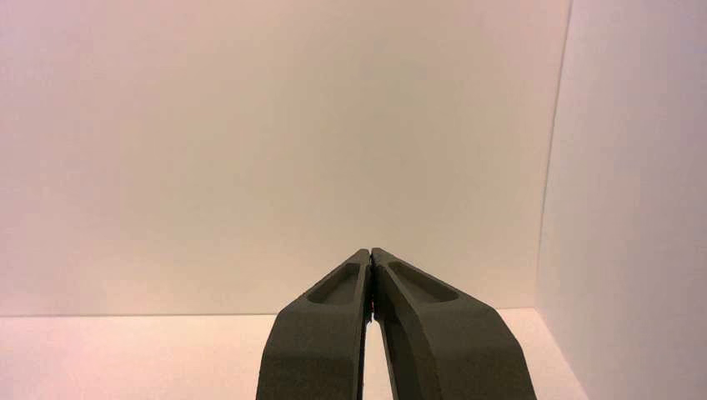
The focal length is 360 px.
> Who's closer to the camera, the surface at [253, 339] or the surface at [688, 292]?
Comparing the surface at [253, 339] with the surface at [688, 292], the nearer to the camera is the surface at [688, 292].
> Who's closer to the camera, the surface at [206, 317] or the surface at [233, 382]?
Comparing the surface at [206, 317] with the surface at [233, 382], the nearer to the camera is the surface at [233, 382].
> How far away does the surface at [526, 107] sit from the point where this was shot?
Measured from the camera, the surface at [526, 107] is 526 millimetres away.
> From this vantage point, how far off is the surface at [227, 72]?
The estimated depth of the surface at [227, 72] from the camera is 528 millimetres.
